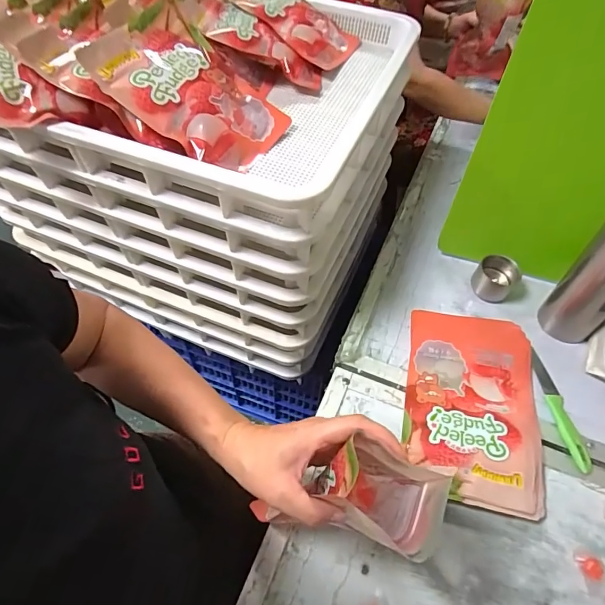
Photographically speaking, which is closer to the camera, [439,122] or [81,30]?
[81,30]

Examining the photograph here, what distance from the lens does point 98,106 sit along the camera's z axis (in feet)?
1.559

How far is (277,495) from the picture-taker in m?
0.332

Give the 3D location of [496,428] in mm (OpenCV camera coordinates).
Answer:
(243, 157, 521)

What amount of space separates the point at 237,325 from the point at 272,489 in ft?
1.292

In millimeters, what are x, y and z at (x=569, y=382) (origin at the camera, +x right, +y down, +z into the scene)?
(377, 113, 588)

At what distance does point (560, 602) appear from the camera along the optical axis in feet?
1.437

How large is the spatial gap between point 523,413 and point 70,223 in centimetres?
72.1

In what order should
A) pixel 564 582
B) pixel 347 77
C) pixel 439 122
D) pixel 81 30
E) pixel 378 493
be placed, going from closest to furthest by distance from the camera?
pixel 378 493, pixel 564 582, pixel 81 30, pixel 347 77, pixel 439 122

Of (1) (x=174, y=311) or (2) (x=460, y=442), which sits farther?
(1) (x=174, y=311)

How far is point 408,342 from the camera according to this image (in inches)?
24.52

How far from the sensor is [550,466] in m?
0.523

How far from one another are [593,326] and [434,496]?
42.5cm

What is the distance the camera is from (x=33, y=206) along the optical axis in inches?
26.56

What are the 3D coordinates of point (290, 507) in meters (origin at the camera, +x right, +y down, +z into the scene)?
(-0.009, 0.163, 0.330)

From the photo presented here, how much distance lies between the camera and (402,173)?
3.475ft

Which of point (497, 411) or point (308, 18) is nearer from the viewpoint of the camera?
point (497, 411)

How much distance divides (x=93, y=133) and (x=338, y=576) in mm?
565

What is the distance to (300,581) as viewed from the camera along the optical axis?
44.6cm

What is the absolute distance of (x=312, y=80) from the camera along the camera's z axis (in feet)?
2.068

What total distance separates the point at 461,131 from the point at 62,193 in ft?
2.546

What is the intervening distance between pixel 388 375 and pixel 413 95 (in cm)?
58.0

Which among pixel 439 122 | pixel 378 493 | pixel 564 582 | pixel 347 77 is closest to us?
pixel 378 493
